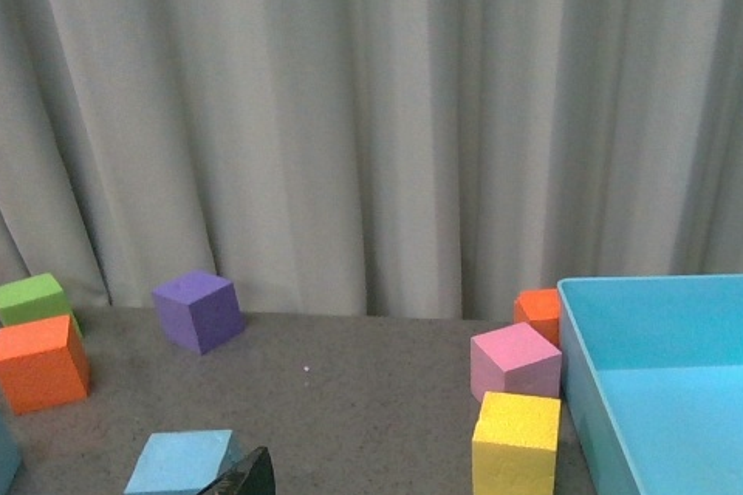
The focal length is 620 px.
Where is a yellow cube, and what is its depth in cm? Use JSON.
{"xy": [516, 435], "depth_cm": 43.9}
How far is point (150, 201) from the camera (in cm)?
65.7
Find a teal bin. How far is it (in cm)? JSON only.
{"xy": [698, 376], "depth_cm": 60.8}
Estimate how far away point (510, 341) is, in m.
0.550
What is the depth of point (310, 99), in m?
0.591
